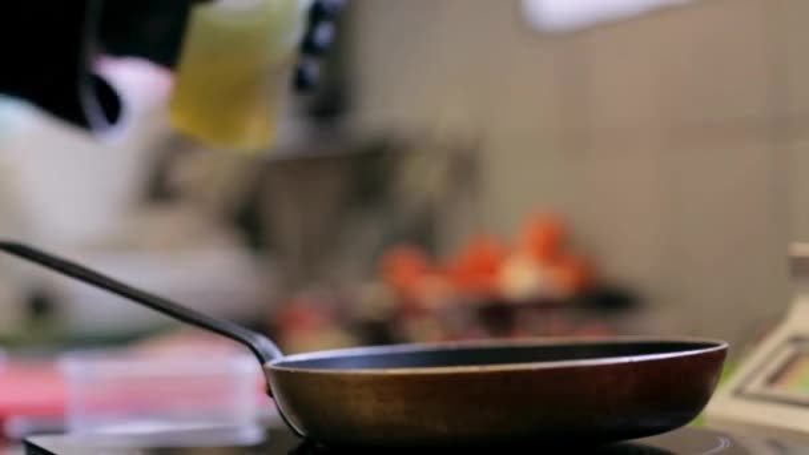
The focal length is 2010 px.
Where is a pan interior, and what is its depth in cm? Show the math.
Location: (485, 354)
Edges: (277, 362), (716, 346)
Apparent size = √((716 − 277)² + (362 − 346)²) = 439 px
Physical size ≈ 23.4 cm
Distance from the camera = focal length × physical size ÷ apparent size = 2010 × 23.4 ÷ 439 = 107.1 cm
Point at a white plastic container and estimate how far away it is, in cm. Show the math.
Location: (160, 391)
Edges: (69, 394), (258, 391)
Apparent size = √((258 − 69)² + (394 − 391)²) = 189 px
Physical size ≈ 13.9 cm
Distance from the camera = focal length × physical size ÷ apparent size = 2010 × 13.9 ÷ 189 = 147.8 cm
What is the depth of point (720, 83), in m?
1.777
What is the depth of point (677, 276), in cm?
186.1
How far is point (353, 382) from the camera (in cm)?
94.2
